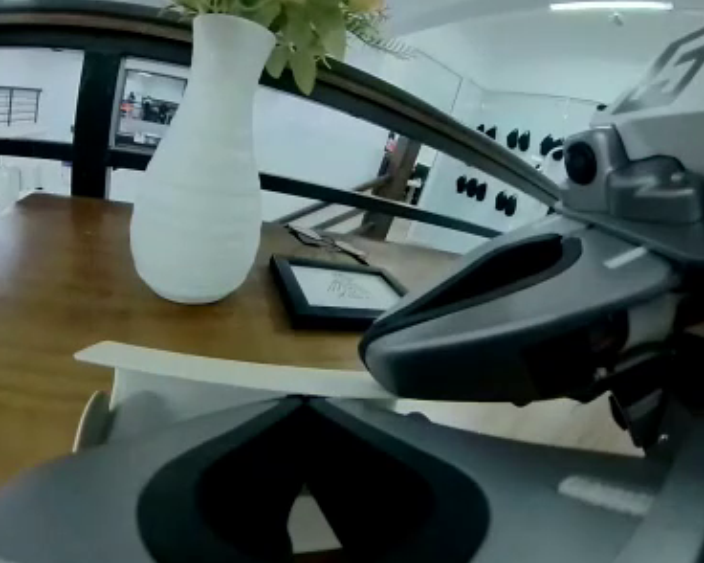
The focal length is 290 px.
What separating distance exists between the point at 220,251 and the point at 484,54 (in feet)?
14.642

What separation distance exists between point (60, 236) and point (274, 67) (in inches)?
10.37

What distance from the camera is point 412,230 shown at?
11.991ft

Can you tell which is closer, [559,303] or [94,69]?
[559,303]

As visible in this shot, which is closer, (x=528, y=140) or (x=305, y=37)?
(x=305, y=37)

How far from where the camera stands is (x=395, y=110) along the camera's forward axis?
1.635 feet

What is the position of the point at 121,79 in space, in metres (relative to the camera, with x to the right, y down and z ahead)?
(-0.338, -0.309, 0.288)

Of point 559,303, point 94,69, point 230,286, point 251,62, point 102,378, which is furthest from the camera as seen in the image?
point 94,69

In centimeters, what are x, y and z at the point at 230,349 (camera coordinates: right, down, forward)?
(-7.8, 4.6, 17.6)

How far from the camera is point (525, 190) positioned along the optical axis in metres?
0.835

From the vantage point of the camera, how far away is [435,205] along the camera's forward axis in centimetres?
409.1

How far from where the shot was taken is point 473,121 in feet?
11.869

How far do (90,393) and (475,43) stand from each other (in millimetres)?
4418

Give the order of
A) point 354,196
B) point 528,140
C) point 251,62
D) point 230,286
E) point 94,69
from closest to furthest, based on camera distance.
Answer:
1. point 251,62
2. point 230,286
3. point 94,69
4. point 354,196
5. point 528,140

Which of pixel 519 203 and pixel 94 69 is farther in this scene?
pixel 519 203

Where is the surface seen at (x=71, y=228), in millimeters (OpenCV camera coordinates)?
(-283, -51, 207)

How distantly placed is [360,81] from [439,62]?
11.976ft

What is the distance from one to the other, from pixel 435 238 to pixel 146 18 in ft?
11.812

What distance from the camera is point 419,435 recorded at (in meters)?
0.077

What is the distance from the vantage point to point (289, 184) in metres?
0.498

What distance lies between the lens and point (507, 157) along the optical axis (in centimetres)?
70.7

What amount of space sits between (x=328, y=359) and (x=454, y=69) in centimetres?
413.0

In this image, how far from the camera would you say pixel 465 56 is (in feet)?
9.826
